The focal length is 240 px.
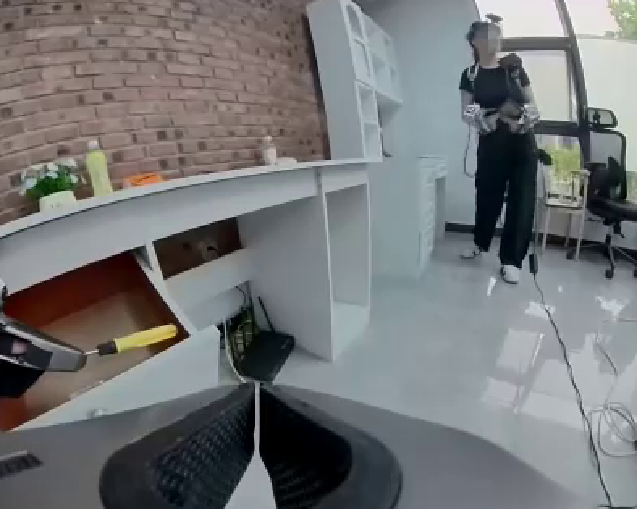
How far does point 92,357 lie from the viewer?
26.8cm

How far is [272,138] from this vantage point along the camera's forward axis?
127.2cm

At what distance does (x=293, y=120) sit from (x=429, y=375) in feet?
4.877

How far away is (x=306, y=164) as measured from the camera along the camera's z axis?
0.576 m

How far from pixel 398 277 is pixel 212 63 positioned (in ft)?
5.202

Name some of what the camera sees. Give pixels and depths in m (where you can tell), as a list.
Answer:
- drawer (75, 317): 0.305 m
- person (502, 152)
- screwdriver (139, 340): 0.222 m

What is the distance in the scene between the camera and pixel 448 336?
104.0 centimetres

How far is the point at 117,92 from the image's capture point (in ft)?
1.974

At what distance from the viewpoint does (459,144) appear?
214.9 cm

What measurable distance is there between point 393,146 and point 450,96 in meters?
0.728

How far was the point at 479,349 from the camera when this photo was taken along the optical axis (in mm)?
945

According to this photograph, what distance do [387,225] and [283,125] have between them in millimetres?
870

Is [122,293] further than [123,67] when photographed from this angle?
No

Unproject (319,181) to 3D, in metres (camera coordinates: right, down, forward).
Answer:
(0.006, -0.216, 0.719)

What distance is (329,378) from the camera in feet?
2.807

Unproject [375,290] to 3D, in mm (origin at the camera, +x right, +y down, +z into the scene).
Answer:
(343, 207, 1456)

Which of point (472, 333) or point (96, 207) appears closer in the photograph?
point (96, 207)

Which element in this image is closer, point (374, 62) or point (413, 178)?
point (413, 178)
